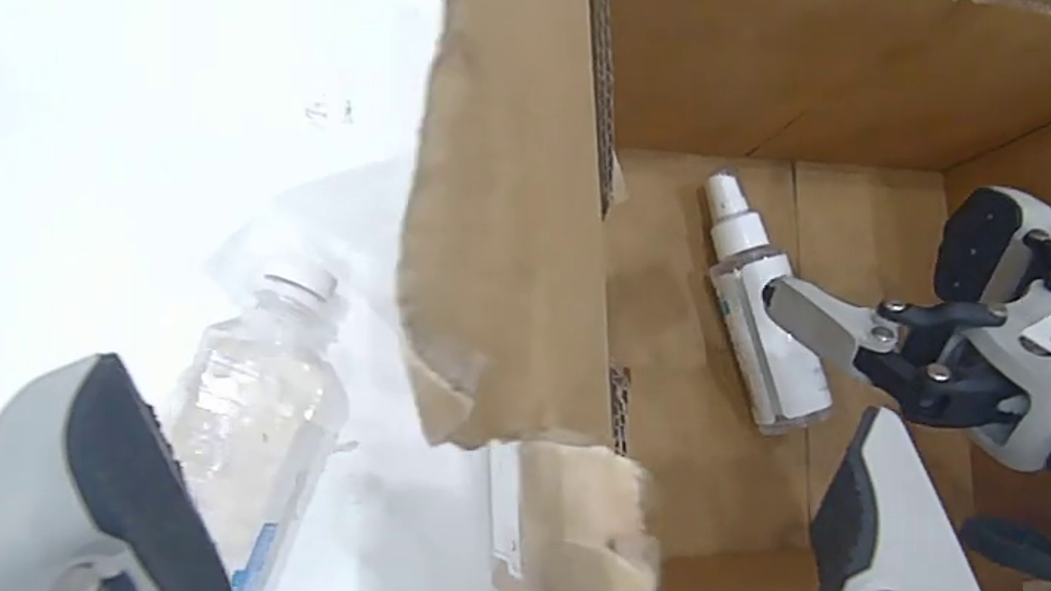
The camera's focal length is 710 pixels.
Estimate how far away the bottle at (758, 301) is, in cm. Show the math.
Physical span: about 14.0 cm
Endpoints: (717, 174), (799, 425)
Span in the image = sqrt((799 - 717)^2 + (425 - 174)^2) = 264 px
Distance = focal length * physical span / span in the image = 710 * 14.0 / 264 = 37.7 cm
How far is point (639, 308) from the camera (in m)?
0.38
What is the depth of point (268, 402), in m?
0.29
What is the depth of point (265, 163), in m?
0.34
